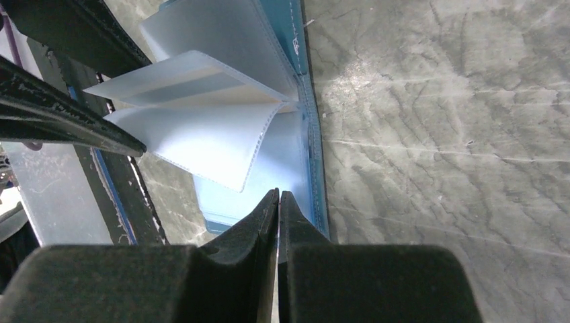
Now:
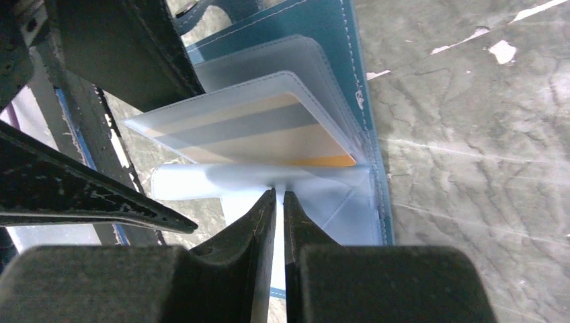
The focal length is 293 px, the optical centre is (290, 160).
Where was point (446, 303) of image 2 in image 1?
on the gripper
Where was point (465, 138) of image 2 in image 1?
[377, 68]
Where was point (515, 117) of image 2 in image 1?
[411, 41]
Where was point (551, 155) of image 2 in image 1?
[442, 70]
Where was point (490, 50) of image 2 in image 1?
out of view
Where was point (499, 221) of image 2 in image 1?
[413, 141]
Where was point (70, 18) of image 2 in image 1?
out of view
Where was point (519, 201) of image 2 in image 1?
[426, 118]
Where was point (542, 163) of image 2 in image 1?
[437, 79]
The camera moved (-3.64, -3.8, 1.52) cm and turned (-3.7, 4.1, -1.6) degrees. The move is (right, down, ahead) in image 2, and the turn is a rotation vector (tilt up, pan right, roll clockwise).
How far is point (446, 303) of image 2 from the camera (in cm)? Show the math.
Match in image 1: it moves with the camera, so can't triangulate
Depth ≈ 2.9 cm
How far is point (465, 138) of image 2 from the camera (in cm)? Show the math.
Match in image 1: (377, 68)
Lens distortion: small
With the camera's turn undone = (377, 68) rotated by (3.7, -4.1, 1.6) degrees = (359, 51)
Parallax in x = 359 - 465 = -106 px
Pixels from centre = 359 - 290 = 69 px
Depth = (focal length · move right - pixels from centre · move ahead) / parallax = (293 · (-3.64) - 69 · 1.52) / (-106) = (-1066.52 - 104.88) / (-106) = -1171.4 / (-106) = 11.1 cm
